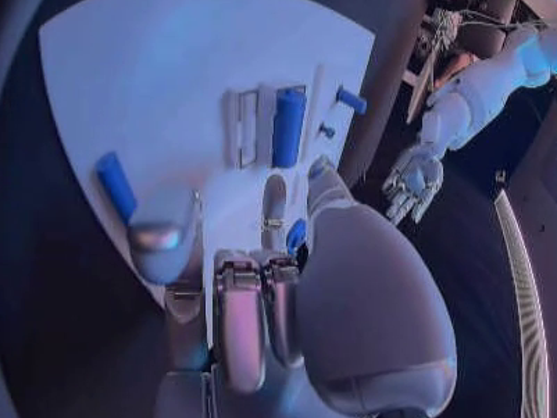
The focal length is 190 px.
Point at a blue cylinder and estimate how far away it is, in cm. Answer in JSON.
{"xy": [288, 125], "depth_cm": 15.8}
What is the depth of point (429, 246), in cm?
108.5
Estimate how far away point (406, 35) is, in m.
0.362
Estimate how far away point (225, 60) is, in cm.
10.4
